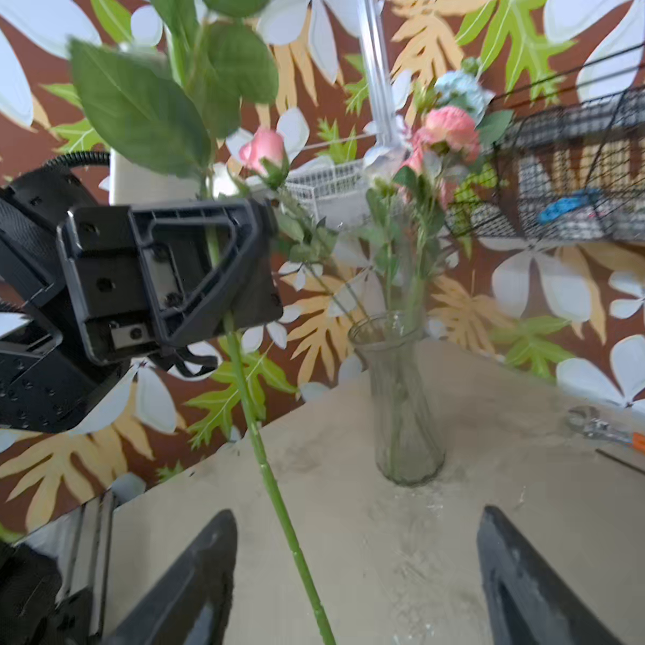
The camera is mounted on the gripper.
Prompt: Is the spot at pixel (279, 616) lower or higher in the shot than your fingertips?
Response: In the shot, the spot at pixel (279, 616) appears lower than the fingertips.

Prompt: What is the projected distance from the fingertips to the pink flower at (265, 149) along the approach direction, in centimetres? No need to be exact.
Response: About 39 centimetres, forward only.

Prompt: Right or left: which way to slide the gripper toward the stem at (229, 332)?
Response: It's left for the stem at (229, 332).

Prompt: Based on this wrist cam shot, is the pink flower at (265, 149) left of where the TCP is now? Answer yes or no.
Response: yes

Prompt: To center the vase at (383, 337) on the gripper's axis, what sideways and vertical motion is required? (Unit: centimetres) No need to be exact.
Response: In the gripper's own frame, pointing the fingers straight at the vase at (383, 337) calls for a shift of 3 centimetres to the right and 14 centimetres down.

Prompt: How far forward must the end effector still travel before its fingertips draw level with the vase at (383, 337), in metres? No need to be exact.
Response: The vase at (383, 337): 0.35 metres.

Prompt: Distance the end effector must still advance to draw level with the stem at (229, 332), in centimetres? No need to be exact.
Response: 10 centimetres or so.

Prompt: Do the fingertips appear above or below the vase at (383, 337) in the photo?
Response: The fingertips appear below the vase at (383, 337) in the photo.

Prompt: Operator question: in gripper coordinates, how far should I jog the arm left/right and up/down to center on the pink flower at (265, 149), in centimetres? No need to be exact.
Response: You'd move 11 centimetres to the left and 7 centimetres up.

